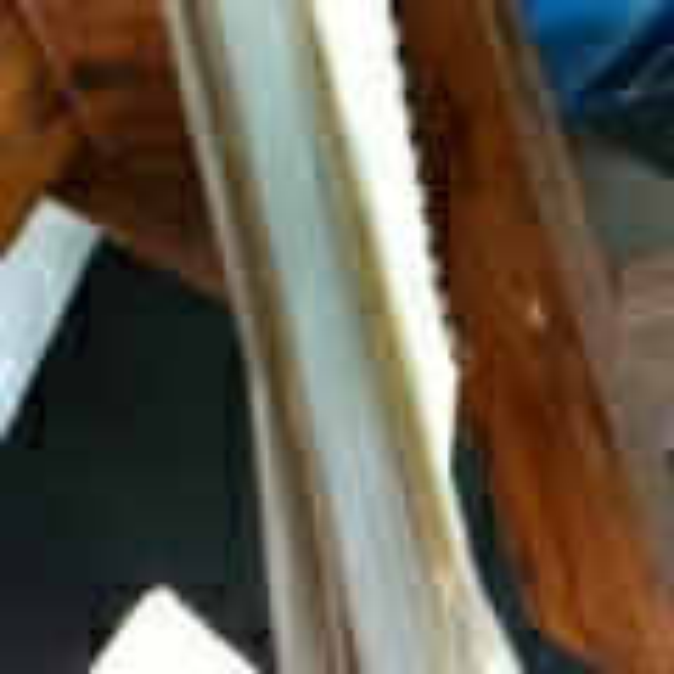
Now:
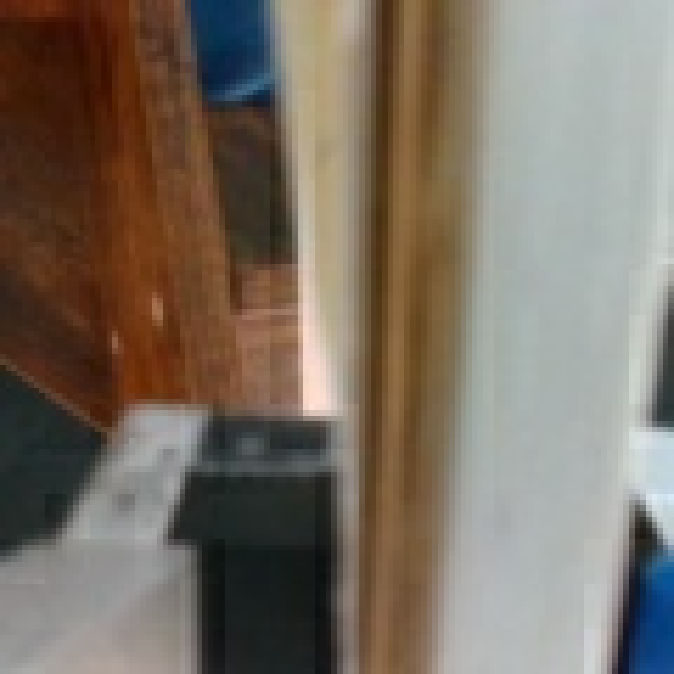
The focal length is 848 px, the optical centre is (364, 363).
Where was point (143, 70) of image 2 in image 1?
[517, 125]
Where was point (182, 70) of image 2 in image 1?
[547, 117]
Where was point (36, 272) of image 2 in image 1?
hidden
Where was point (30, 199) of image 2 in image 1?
hidden
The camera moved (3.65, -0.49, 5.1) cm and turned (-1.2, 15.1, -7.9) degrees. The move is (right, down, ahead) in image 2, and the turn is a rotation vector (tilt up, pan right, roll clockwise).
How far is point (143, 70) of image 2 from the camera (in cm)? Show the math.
Match in image 1: (517, 125)
Lens distortion: small
With the camera's turn undone = (517, 125) rotated by (1.2, -15.1, 7.9) degrees = (325, 118)
Disparity in x = 325 - 143 = 182 px
Pixels from centre = 325 - 364 = -39 px
Depth = (focal length * move right - pixels from centre * move ahead) / disparity = (848 * 3.65 - (-39) * 5.1) / 182 = (3095.2 - (-198.9)) / 182 = 3294.1 / 182 = 18.1 cm
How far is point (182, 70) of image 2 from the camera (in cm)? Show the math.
Match in image 1: (547, 117)
Lens distortion: small
With the camera's turn undone = (547, 117) rotated by (1.2, -15.1, 7.9) degrees = (354, 116)
Disparity in x = 354 - 182 = 172 px
Pixels from centre = 354 - 364 = -10 px
Depth = (focal length * move right - pixels from centre * move ahead) / disparity = (848 * 3.65 - (-10) * 5.1) / 172 = (3095.2 - (-51)) / 172 = 3146.2 / 172 = 18.3 cm
